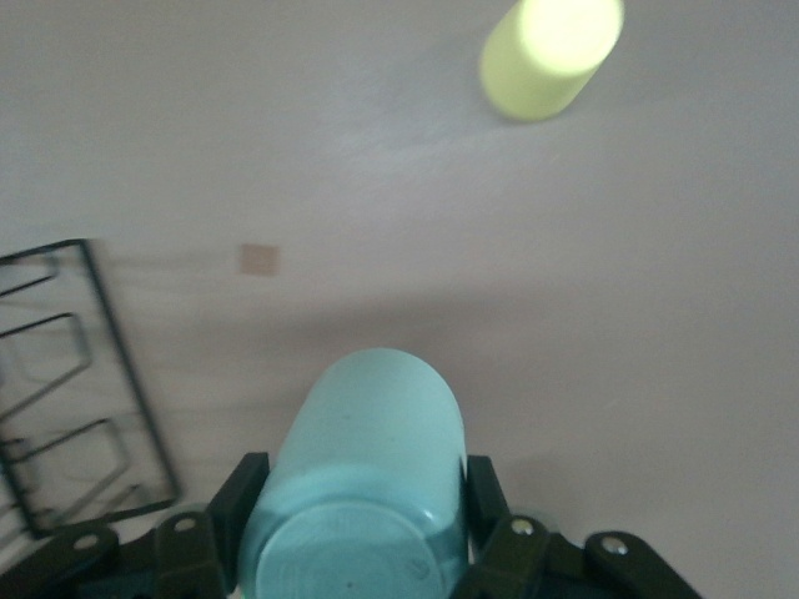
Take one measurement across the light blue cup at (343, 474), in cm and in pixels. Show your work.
True size: about 5.4 cm
Edge pixels: (270, 474), (462, 474)
Size in the image = 462 - 270 = 192 px
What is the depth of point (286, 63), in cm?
34.7
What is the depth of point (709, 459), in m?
0.397
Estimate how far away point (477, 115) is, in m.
0.353
